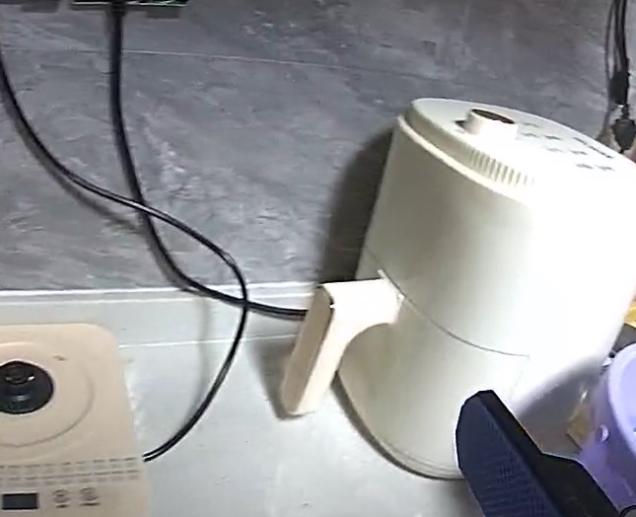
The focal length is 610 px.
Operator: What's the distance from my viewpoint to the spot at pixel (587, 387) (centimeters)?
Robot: Its depth is about 46.1 cm.
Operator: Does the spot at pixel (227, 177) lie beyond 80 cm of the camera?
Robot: Nope.
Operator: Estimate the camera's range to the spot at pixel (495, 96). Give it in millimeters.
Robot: Its depth is about 573 mm.
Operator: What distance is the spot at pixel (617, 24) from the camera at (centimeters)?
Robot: Close to 58.6 cm.
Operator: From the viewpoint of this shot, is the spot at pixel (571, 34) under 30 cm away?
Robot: Nope.
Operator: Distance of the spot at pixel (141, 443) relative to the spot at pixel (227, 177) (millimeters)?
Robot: 228 mm
